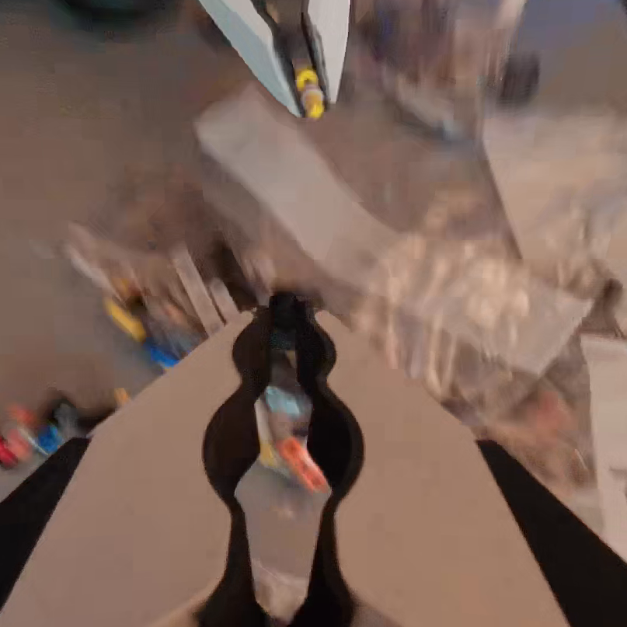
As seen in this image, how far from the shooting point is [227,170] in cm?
34.2

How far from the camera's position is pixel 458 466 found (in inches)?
3.49

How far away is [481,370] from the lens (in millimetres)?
268

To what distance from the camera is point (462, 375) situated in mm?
266

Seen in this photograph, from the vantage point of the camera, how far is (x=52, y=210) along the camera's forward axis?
0.992ft
